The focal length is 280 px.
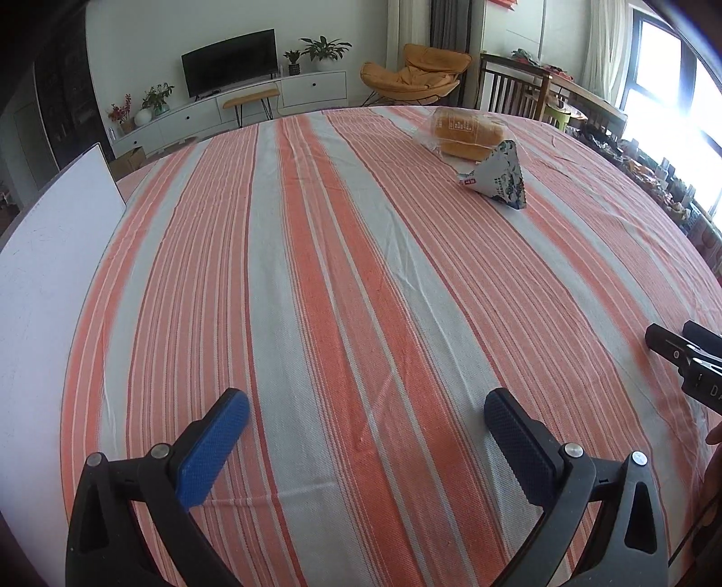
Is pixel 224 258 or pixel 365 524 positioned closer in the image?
pixel 365 524

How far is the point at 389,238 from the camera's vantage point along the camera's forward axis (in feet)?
0.56

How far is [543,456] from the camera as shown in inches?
2.38

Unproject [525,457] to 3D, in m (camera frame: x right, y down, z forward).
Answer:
(0.051, 0.047, 0.068)

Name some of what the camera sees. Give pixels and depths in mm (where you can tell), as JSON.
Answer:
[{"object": "striped tablecloth", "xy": [316, 270], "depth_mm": 156}, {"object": "white board", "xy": [50, 252]}]

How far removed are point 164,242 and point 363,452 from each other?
0.22 m

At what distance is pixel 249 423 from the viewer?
105 millimetres

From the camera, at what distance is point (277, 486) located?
0.09 meters

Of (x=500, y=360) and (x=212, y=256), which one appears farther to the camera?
(x=212, y=256)

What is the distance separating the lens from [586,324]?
0.13m

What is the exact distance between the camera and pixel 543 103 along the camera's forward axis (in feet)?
3.71

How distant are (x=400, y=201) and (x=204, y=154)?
0.30 metres

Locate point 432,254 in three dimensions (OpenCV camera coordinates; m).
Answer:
(0.042, -0.034, 0.164)

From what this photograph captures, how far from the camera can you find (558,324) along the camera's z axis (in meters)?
0.13

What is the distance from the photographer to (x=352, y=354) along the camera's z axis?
125 mm

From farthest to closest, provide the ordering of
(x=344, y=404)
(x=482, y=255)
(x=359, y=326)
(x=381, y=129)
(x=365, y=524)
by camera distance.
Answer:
(x=381, y=129)
(x=482, y=255)
(x=359, y=326)
(x=344, y=404)
(x=365, y=524)

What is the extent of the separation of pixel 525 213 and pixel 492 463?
197 millimetres

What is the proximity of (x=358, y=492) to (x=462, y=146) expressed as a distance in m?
0.28
